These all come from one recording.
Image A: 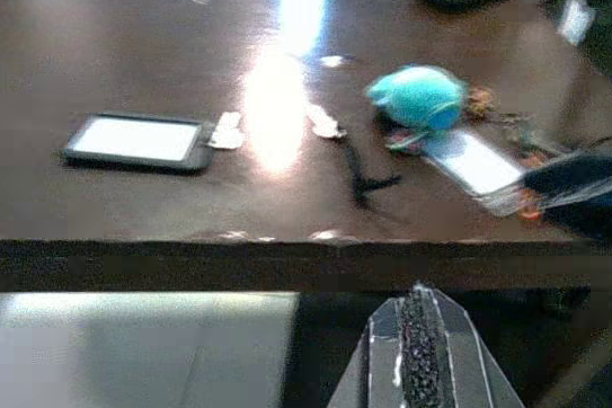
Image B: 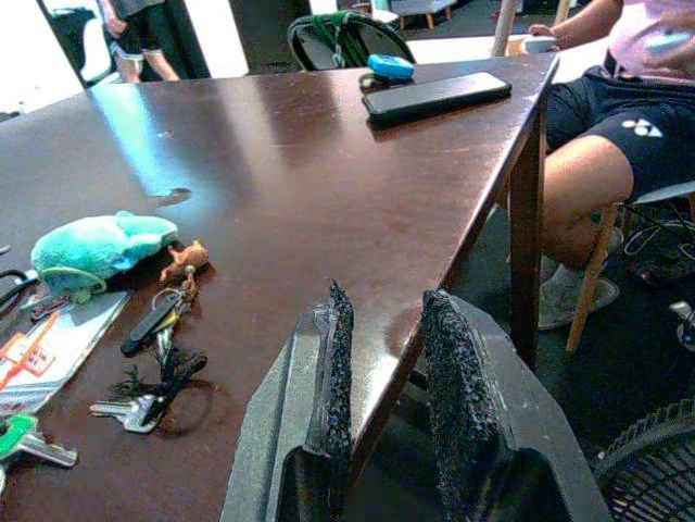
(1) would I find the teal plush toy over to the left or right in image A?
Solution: right
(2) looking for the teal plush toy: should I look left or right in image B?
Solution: left
